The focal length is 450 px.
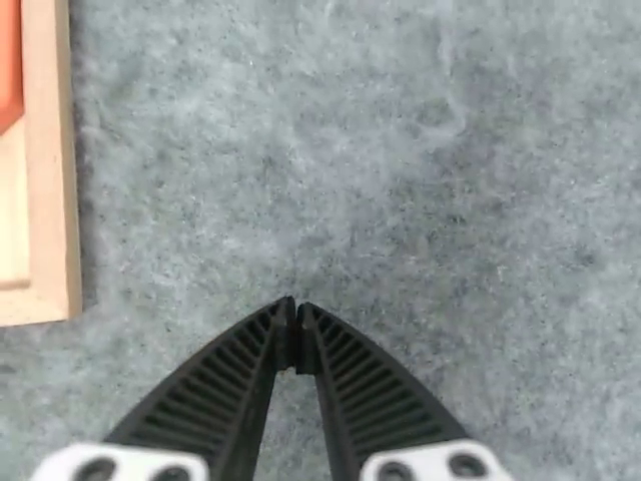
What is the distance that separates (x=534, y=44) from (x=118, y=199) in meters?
0.151

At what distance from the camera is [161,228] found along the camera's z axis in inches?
5.47

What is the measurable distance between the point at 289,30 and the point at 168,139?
0.178 feet

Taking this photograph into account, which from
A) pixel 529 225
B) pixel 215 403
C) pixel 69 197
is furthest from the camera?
pixel 529 225

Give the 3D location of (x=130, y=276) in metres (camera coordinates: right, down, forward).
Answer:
(-0.060, 0.011, 0.136)

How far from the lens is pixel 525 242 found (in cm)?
15.3

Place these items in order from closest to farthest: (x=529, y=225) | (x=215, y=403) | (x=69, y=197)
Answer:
(x=215, y=403), (x=69, y=197), (x=529, y=225)

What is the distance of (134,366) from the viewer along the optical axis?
133 millimetres

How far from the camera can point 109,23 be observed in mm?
144

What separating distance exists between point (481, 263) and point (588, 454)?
2.79 inches

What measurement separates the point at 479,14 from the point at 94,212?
145mm

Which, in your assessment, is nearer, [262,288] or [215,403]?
[215,403]

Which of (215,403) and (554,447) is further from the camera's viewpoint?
(554,447)

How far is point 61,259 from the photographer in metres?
0.127

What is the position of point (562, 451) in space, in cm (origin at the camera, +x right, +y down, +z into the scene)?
(7.5, 6.8, 14.6)

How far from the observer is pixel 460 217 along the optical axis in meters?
0.151

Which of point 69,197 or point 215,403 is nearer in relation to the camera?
point 215,403

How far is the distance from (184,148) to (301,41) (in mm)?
53

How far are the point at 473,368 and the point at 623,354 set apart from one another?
0.054 metres

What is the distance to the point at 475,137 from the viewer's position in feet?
0.508

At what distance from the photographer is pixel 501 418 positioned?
14.5 cm

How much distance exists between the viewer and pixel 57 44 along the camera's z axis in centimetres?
13.8

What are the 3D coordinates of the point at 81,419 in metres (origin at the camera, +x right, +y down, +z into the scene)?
(-0.071, 0.051, 0.130)
